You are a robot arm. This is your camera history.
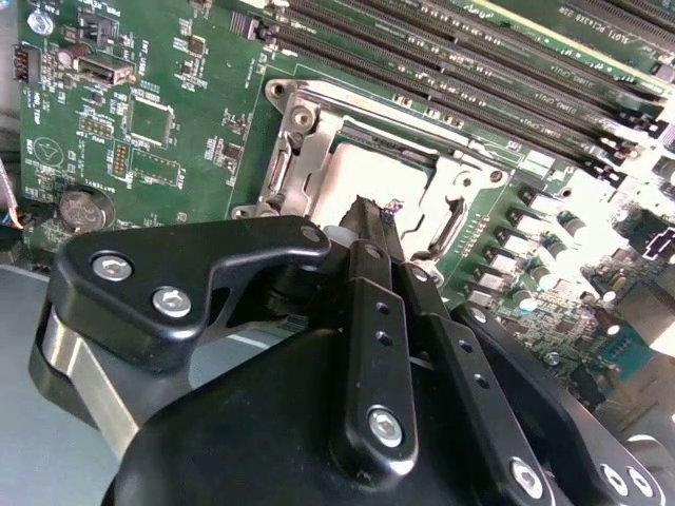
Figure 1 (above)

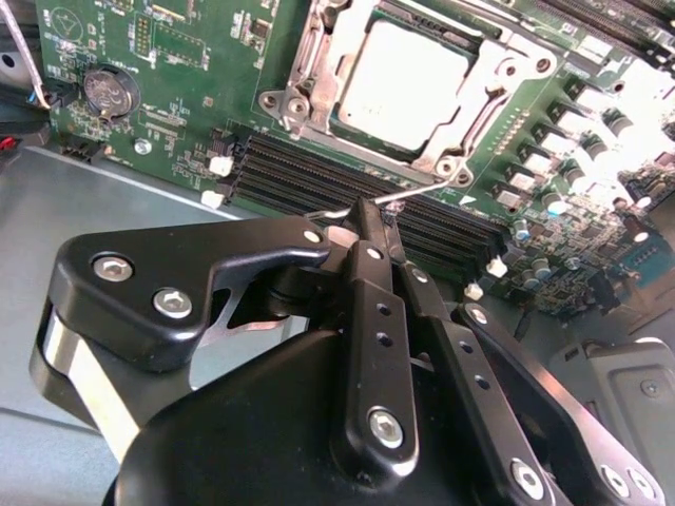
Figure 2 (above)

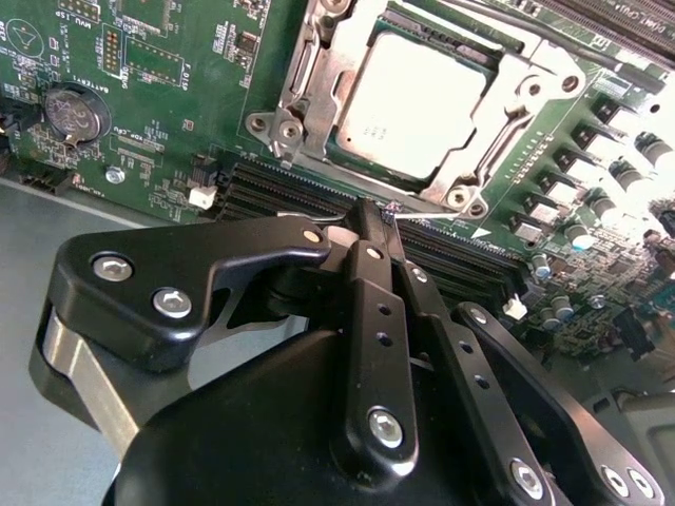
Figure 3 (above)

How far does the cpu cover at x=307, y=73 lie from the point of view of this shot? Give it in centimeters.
about 13.7 centimeters
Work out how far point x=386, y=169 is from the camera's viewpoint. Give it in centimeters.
about 16.1 centimeters
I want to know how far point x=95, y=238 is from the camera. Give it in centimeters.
about 7.6 centimeters
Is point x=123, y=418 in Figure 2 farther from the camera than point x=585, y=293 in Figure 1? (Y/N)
N
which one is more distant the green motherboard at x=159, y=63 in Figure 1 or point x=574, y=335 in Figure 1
point x=574, y=335 in Figure 1
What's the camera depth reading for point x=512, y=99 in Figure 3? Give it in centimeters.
about 13.9 centimeters
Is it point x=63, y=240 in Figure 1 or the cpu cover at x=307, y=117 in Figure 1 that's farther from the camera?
point x=63, y=240 in Figure 1
